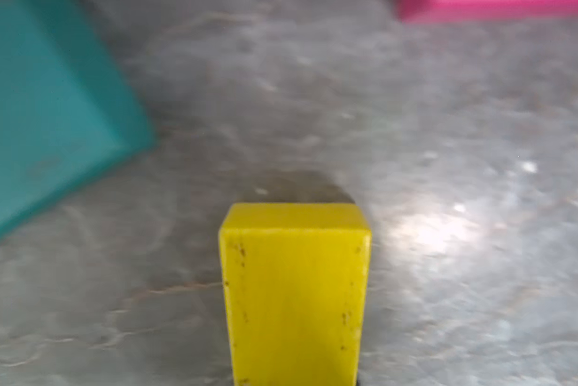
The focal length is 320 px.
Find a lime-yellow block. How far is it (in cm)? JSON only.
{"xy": [294, 250], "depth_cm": 5.9}
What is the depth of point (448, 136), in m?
0.065
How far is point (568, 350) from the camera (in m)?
0.089
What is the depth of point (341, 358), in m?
0.068
